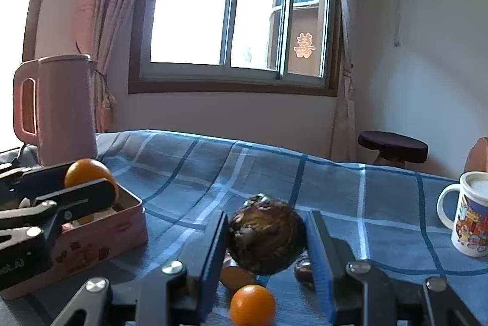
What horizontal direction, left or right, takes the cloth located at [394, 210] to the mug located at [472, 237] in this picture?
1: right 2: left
1
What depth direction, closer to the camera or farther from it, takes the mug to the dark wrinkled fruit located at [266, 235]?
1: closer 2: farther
1
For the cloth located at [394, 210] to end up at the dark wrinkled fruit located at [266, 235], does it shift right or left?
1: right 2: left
2
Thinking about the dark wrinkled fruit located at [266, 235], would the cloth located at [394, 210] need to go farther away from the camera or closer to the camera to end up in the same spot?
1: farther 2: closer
2
